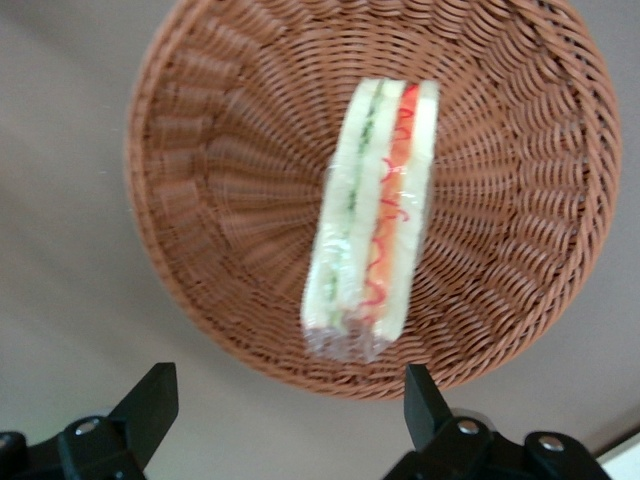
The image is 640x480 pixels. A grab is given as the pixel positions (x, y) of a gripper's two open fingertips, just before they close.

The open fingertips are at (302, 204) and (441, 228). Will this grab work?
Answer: Yes

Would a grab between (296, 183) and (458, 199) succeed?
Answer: Yes

